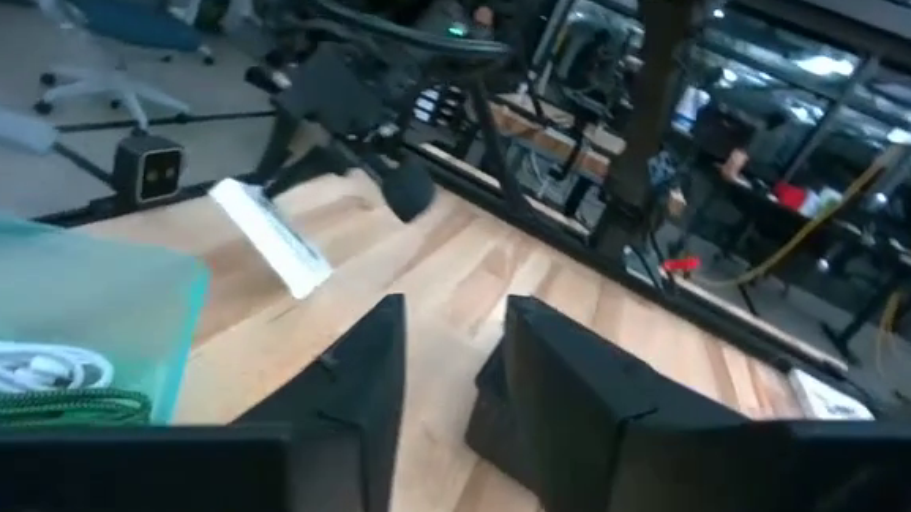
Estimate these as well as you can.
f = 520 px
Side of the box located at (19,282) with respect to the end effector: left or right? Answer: Hmm, left.
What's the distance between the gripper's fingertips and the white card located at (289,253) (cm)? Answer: Around 22.3 cm, I'd say.
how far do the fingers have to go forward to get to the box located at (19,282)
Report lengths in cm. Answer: Something like 14.3 cm.
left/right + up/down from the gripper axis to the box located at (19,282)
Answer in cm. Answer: The alignment correction needed for the box located at (19,282) in the tool frame is 21.8 cm to the left and 6.2 cm down.
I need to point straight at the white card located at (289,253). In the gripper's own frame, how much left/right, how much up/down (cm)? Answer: You'd move 8.8 cm to the left and 6.7 cm down.
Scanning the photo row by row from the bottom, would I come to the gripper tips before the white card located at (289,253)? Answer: Yes.
